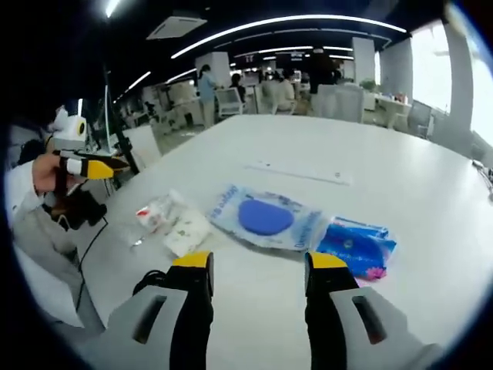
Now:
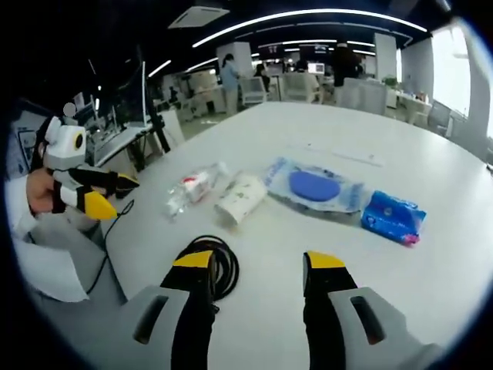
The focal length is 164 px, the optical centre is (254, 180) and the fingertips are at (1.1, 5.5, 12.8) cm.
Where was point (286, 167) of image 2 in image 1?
[237, 195]
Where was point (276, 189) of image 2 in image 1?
[224, 221]
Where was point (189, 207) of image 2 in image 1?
[146, 239]
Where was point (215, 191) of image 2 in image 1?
[168, 223]
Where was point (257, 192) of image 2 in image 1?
[199, 228]
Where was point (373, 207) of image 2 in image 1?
[329, 240]
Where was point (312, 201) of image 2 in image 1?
[259, 236]
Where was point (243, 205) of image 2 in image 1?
[185, 243]
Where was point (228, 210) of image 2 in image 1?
[171, 248]
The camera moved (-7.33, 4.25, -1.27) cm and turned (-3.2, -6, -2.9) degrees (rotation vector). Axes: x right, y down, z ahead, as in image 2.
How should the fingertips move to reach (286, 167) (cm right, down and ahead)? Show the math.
Same point in image 1: (237, 195)
Lens distortion: small
With the camera's turn undone = (237, 195) rotated by (3.2, 6, 2.9) degrees = (254, 185)
Parallax in x = 254 - 286 = -32 px
Pixels from centre = 254 - 254 = 0 px
Depth = (focal length * move right - pixels from centre * move ahead) / parallax = (164 * (-7.33) - 0 * (-1.27)) / (-32) = (-1202.12 - 0) / (-32) = -1202.12 / (-32) = 37.6 cm
Right of the camera = (x - centre x) * depth / focal length = (286 - 254) * 37.6 / 164 = 7.3 cm
Down from the camera = (y - centre y) * depth / focal length = (167 - 180) * 37.6 / 164 = -3.0 cm
From the fingertips = (right, down, depth) - fingertips = (7.3, -3.0, 37.6) - (1.1, 5.5, 12.8) = (6.2, -8.5, 24.8) cm
Between the fingers? no
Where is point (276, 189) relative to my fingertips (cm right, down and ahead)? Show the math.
Same point in image 1: (224, 221)
Lens distortion: small
With the camera's turn undone = (224, 221) rotated by (3.2, 6, 2.9) degrees = (240, 210)
Parallax in x = 240 - 276 = -36 px
Pixels from centre = 240 - 254 = -14 px
Depth = (focal length * move right - pixels from centre * move ahead) / parallax = (164 * (-7.33) - (-14) * (-1.27)) / (-36) = (-1202.12 - 17.78) / (-36) = -1219.9 / (-36) = 33.9 cm
Right of the camera = (x - centre x) * depth / focal length = (276 - 254) * 33.9 / 164 = 4.5 cm
Down from the camera = (y - centre y) * depth / focal length = (189 - 180) * 33.9 / 164 = 1.9 cm
From the fingertips = (right, down, depth) - fingertips = (4.5, 1.9, 33.9) - (1.1, 5.5, 12.8) = (3.4, -3.6, 21.1) cm
Between the fingers? no
